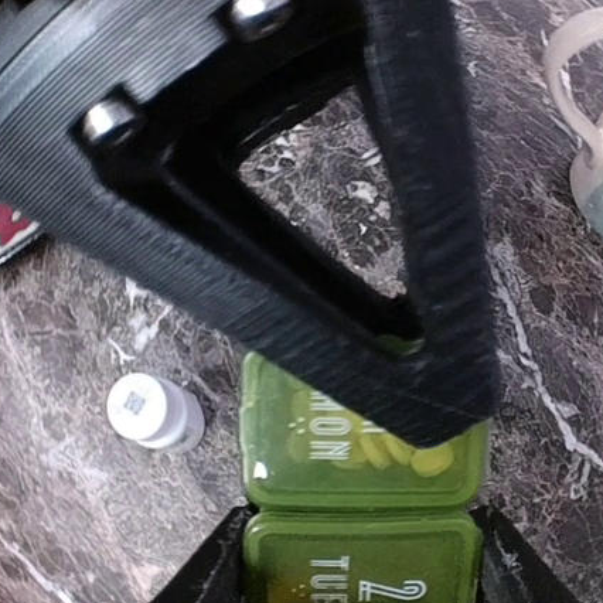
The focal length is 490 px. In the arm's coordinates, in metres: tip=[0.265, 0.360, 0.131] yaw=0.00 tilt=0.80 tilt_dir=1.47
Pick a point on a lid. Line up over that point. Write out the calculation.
Lid: at (339, 566)
Spot straight below the gripper: (363, 530)
Gap right in the picture ≈ -0.006 m
Gap up in the picture ≈ -0.003 m
Picture right, in the arm's axes = (cos(yaw), sin(yaw)) = (cos(0.00), sin(0.00)) = (1.000, 0.000)
Picture up, in the arm's axes = (-sin(yaw), cos(yaw)) = (0.000, 1.000)
Move = gap right · picture right + gap up · picture up = -0.006 · (1.000, 0.000) + (-0.003) · (0.000, 1.000) = (-0.006, -0.003) m
Goal = tip + move = (0.265, 0.360) + (-0.006, -0.003) = (0.259, 0.357) m
Length of the move = √((-0.006)² + (-0.003)²) = 0.007 m
Lined up before the move (within 0.02 m)? 0.007 < 0.02, so yes
